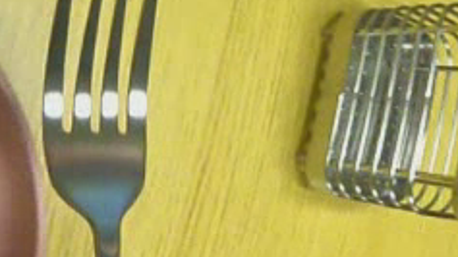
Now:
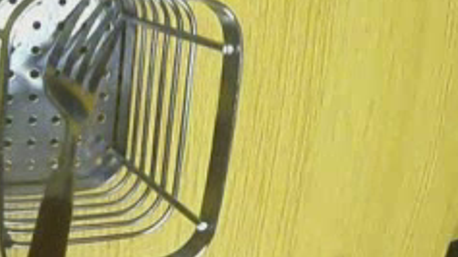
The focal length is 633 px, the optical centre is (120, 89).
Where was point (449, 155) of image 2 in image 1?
out of view
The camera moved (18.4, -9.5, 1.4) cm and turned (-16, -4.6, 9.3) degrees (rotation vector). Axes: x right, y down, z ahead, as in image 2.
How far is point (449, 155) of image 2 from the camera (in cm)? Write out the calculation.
In image 1: out of view, so can't triangulate
Depth by eye ≈ 44.3 cm
